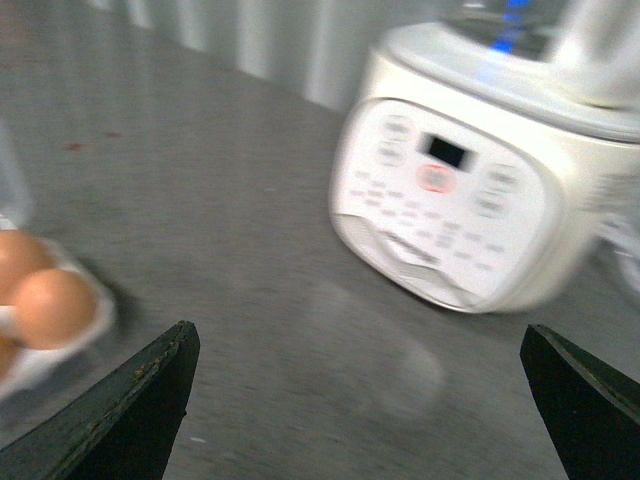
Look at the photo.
Q: What's the left-right and up-down distance between where the gripper is pointing and the smooth brown egg at 10,350? (Unit: m) Round it.
A: 0.18m left, 0.09m down
Q: Along the gripper's forward direction, how far do the fingertips have left to the smooth brown egg at 10,350? (Unit: m) Round it.
A: 0.08m
